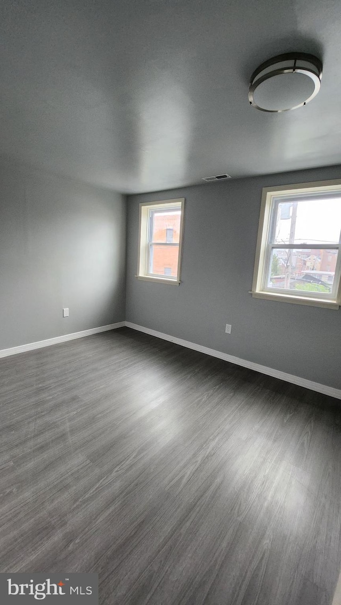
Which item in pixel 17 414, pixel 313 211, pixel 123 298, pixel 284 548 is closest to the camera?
pixel 284 548

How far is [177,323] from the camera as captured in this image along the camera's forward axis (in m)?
4.18

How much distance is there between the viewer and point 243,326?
3.46 m

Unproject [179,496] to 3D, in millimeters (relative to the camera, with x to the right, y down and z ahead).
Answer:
(54, 1185, 1604)

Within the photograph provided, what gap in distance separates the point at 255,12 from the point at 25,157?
2.73 metres

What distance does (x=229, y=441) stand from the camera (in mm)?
2090

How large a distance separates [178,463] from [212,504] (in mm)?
358

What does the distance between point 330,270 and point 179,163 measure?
78.9 inches

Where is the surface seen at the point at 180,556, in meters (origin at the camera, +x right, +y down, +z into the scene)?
(0.05, 1.24, 1.29)

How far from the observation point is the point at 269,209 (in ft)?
10.4

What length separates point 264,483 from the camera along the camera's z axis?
5.65ft

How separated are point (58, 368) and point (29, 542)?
203 cm

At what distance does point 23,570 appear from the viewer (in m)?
1.18

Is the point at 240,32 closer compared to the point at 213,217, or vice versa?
the point at 240,32

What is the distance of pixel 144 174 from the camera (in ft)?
10.8

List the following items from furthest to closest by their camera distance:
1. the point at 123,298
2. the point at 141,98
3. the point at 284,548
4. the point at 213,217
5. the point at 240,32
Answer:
the point at 123,298
the point at 213,217
the point at 141,98
the point at 284,548
the point at 240,32

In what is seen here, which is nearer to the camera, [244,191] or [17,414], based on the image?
[17,414]

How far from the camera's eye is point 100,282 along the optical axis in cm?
446

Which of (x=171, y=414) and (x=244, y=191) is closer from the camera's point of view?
(x=171, y=414)

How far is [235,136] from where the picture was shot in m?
2.11

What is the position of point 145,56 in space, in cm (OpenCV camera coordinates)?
(-12, -119, 127)

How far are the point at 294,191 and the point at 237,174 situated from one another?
2.25ft

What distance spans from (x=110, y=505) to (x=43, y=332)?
2.85 meters
